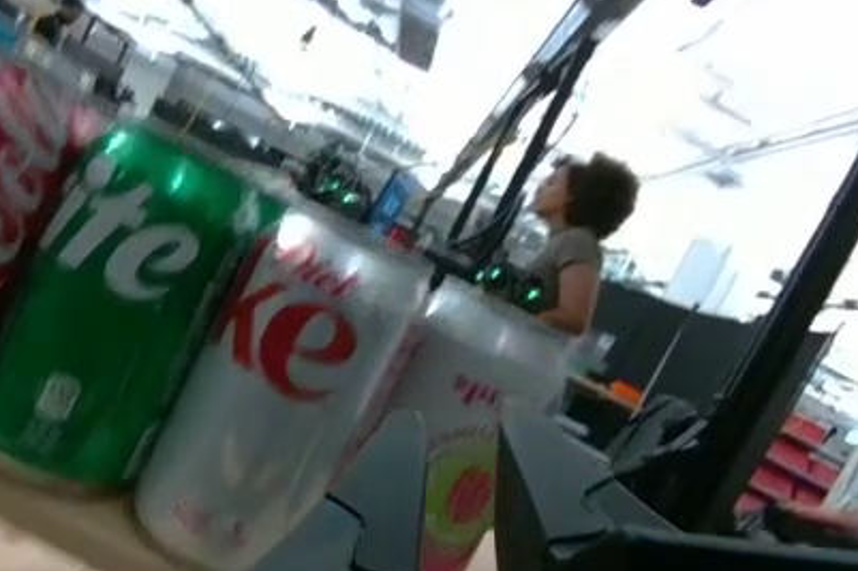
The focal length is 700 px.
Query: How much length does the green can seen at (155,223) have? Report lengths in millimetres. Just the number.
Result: 117
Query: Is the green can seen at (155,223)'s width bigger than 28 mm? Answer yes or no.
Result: yes
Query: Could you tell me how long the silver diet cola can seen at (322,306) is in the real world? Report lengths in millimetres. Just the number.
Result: 117
